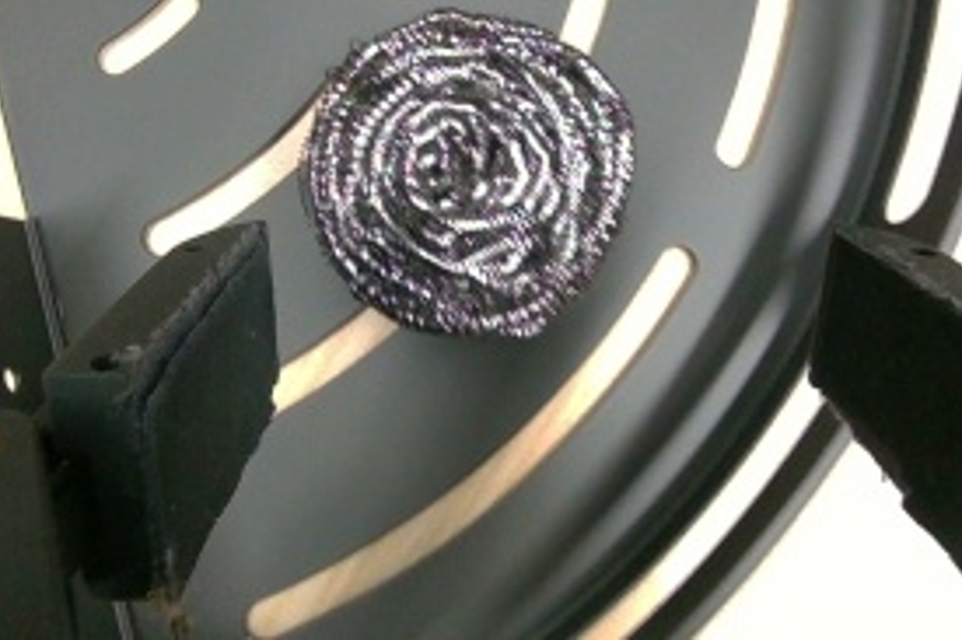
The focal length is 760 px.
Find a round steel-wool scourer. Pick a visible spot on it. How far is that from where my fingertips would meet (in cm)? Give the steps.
Where the fingertips would meet: at (544, 271), depth ≈ 11.4 cm
Round steel-wool scourer: at (467, 169), depth ≈ 12.2 cm
Ahead = object depth - fingertip depth = 12.2 - 11.4 = 0.8 cm
Right of the fingertips ≈ -1.2 cm
Down from the fingertips ≈ -1.6 cm
Distance = √(ahead² + right² + down²) = √(0.8² + (-1.2)² + (-1.6)²) = 2.2 cm
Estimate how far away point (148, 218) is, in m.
0.163
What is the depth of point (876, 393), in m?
0.088
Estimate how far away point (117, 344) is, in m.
0.069
